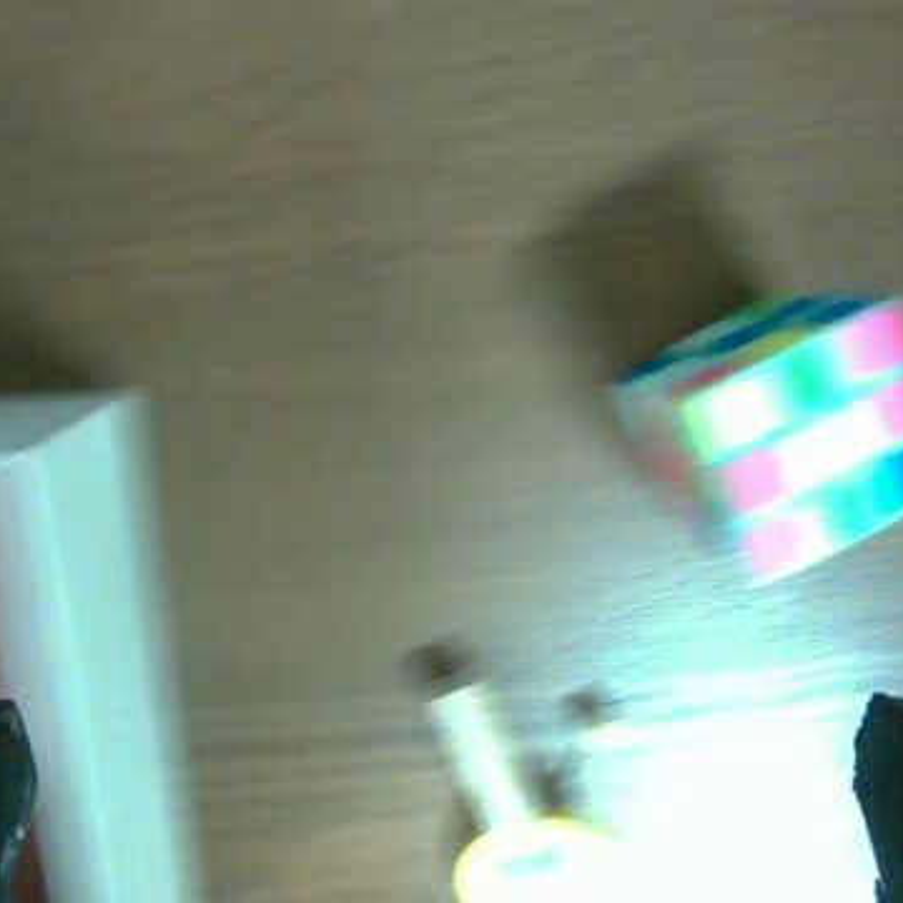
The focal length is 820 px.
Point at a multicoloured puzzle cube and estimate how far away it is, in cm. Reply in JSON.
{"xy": [786, 412], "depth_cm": 20.2}
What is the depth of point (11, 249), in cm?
22.9
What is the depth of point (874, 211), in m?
0.25
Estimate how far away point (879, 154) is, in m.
0.25
